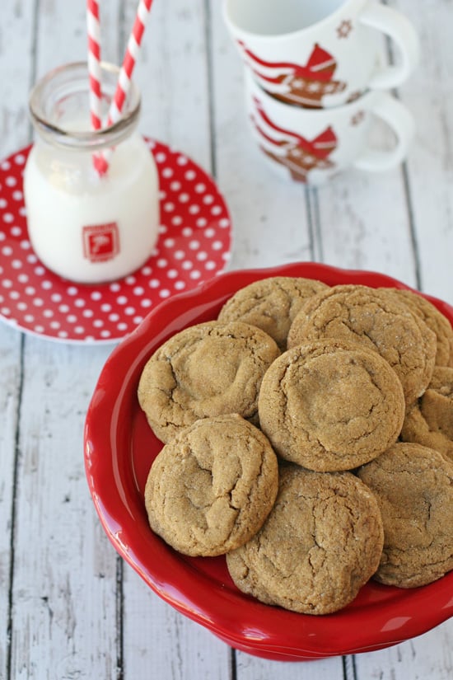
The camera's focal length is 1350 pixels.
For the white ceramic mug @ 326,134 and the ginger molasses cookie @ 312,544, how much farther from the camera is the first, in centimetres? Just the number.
22.1

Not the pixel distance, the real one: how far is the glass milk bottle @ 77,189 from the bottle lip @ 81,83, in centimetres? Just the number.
6.4

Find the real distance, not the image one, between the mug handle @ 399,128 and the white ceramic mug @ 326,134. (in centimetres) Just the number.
4.7

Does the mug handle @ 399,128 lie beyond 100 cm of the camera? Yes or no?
no

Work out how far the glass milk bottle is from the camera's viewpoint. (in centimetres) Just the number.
78.1

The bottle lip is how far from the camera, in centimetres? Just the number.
79.0

